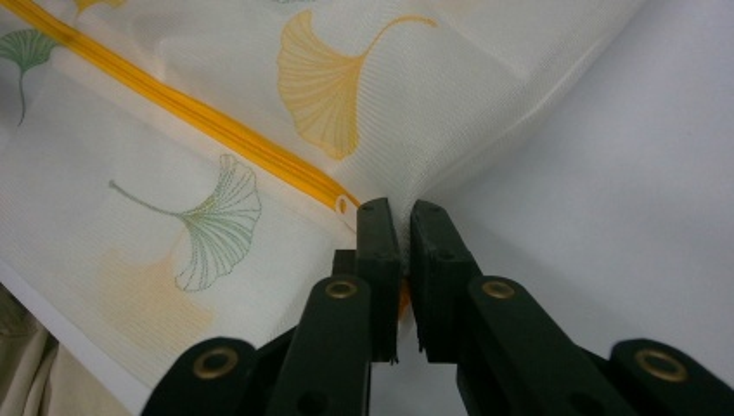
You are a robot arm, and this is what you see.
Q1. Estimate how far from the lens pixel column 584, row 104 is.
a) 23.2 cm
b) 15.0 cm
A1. b

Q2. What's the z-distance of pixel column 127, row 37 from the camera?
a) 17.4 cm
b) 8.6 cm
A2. a

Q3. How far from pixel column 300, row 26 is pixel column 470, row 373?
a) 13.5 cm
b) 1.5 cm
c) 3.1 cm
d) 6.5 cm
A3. a

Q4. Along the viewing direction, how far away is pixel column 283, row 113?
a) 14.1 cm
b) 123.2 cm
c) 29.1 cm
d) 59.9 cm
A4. a

